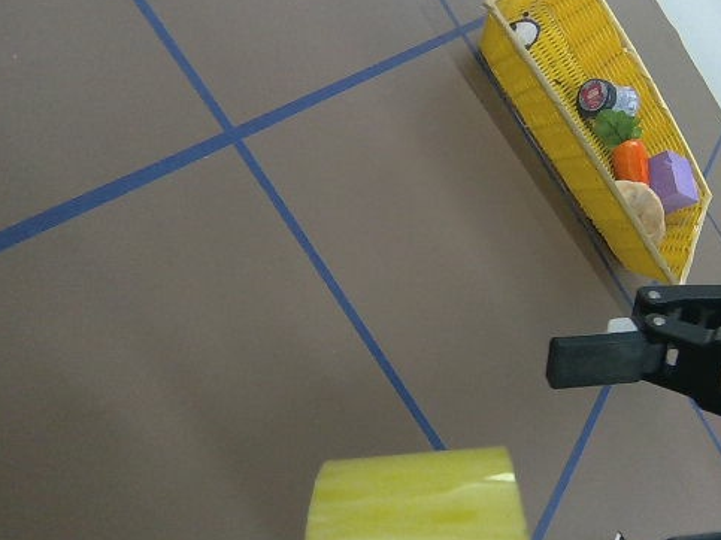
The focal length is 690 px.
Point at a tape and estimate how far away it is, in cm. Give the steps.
Position in the image: (406, 527)
Endpoints: (308, 524), (524, 524)
Size in the image = 524 - 308 = 216 px
Physical size ~ 4.8 cm
Distance from the camera = focal length * physical size / size in the image = 690 * 4.8 / 216 = 15.3 cm
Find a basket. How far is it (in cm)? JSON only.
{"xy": [582, 45], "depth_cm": 93.7}
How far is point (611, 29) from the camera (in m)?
0.927
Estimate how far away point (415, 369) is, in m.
0.540
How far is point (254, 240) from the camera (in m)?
0.480
